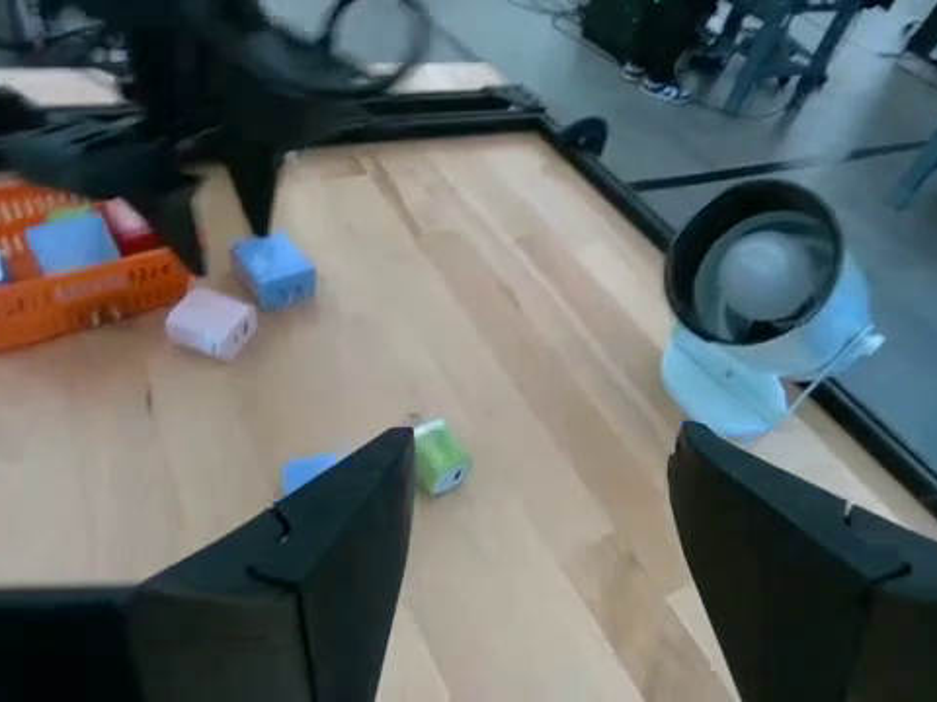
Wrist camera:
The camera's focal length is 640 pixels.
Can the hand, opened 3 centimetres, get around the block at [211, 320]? No
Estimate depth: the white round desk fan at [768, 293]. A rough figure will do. Roughly 40 centimetres.
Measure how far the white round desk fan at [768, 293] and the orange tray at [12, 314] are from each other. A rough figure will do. Looks like 47 centimetres.
